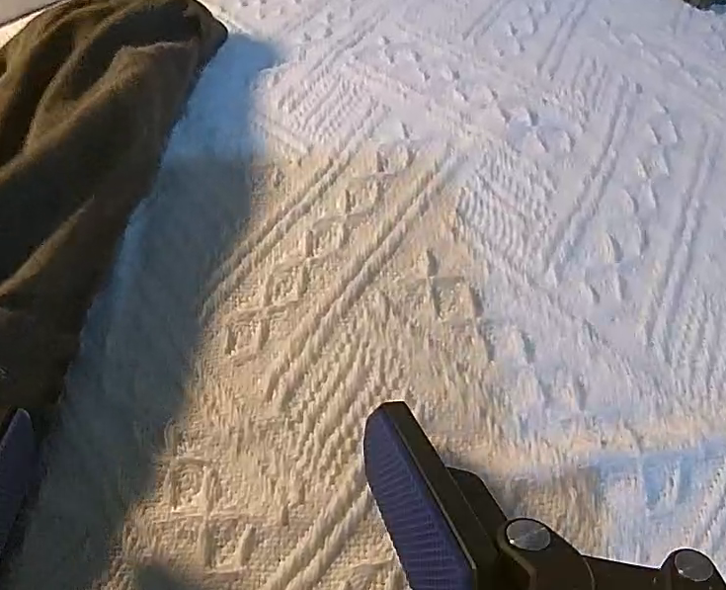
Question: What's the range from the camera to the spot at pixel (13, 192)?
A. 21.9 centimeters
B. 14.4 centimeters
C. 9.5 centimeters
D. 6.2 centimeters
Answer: B.

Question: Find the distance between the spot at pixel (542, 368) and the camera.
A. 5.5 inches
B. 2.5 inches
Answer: A.

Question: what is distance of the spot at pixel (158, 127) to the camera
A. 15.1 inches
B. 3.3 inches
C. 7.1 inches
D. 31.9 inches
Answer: C.

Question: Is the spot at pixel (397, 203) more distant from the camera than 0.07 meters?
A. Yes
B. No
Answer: A.

